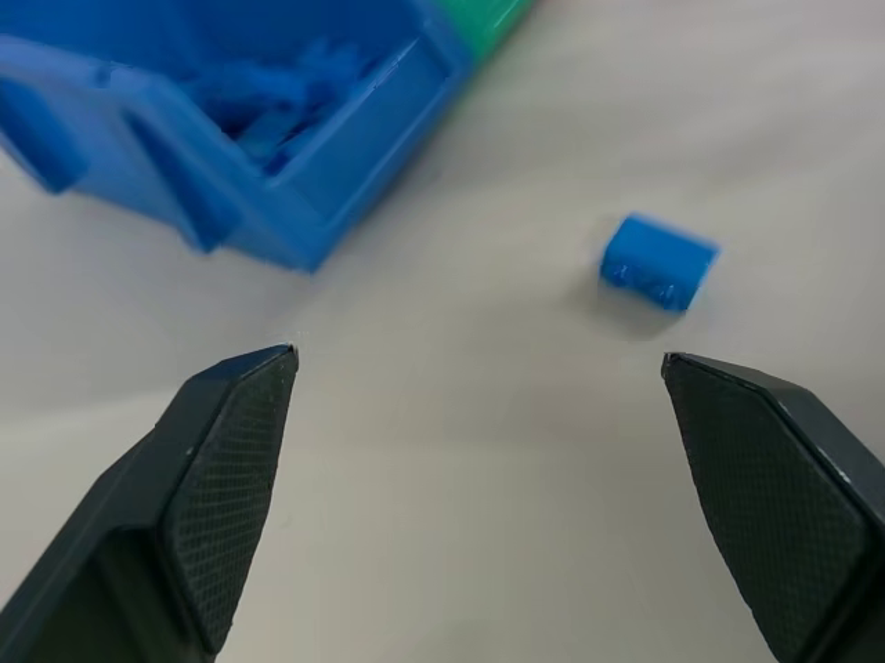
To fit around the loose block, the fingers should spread 0.032 m.
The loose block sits 0.177 m from the camera.
